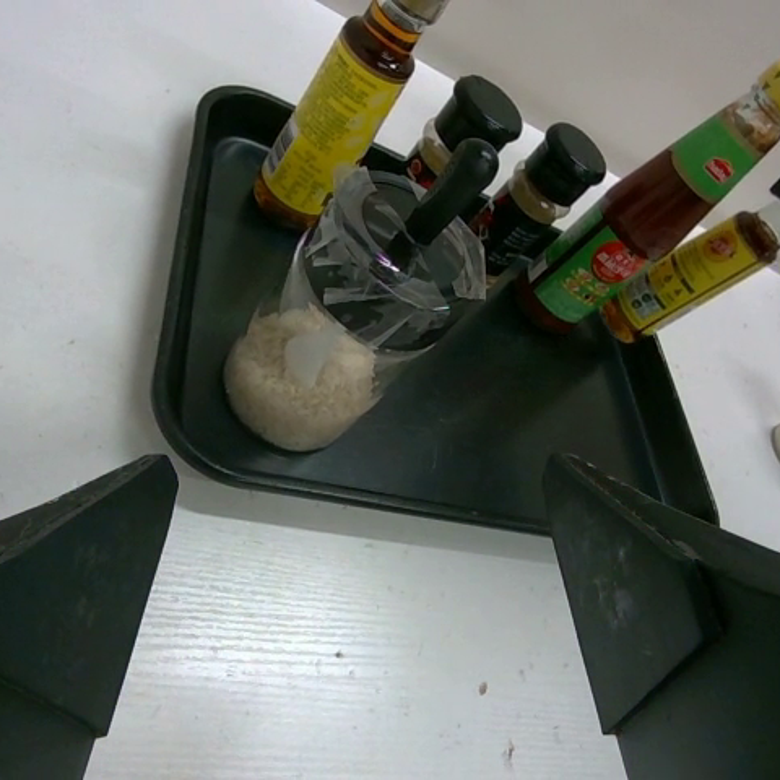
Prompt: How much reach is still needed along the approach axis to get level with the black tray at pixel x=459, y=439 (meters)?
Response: 0.115 meters

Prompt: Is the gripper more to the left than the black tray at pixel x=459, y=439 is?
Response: yes

